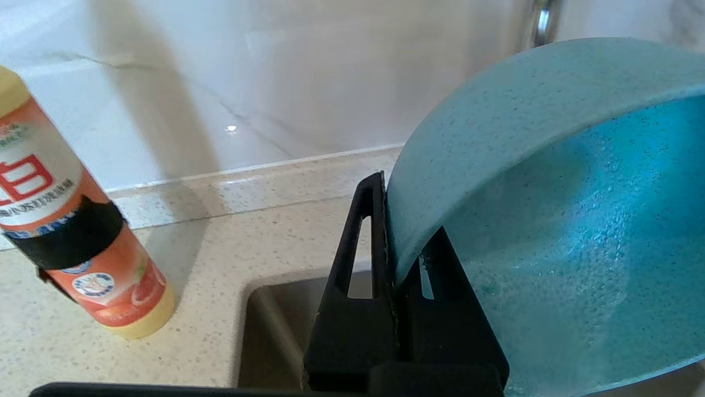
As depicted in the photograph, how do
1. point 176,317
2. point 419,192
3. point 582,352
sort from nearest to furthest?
point 419,192 → point 582,352 → point 176,317

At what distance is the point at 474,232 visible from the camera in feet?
0.518

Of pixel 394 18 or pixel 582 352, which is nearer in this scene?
pixel 582 352

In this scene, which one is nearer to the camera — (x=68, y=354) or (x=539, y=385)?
(x=539, y=385)

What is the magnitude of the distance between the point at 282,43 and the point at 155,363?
0.279 metres

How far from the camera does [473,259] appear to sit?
164 millimetres

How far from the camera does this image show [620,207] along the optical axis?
148 millimetres

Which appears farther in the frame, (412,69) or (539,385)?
(412,69)

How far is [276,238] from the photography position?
0.366 m

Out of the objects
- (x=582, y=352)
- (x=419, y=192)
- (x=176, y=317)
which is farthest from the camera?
(x=176, y=317)

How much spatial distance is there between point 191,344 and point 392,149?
10.10 inches

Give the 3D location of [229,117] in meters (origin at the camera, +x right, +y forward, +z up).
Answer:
(-0.117, 0.356, 0.078)

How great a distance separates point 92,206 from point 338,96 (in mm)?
220

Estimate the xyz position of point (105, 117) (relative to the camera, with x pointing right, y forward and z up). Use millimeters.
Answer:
(-235, 348, 77)

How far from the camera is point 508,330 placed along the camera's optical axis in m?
0.151

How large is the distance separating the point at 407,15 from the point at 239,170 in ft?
0.725

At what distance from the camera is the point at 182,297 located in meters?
0.321

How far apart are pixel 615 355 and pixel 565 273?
0.112ft

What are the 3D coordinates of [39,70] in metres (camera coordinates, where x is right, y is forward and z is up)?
(-0.274, 0.321, 0.112)

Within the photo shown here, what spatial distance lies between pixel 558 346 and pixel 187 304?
28.2cm

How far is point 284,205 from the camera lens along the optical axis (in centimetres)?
40.3

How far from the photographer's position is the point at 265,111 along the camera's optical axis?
355 mm

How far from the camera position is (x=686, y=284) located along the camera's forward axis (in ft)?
0.428
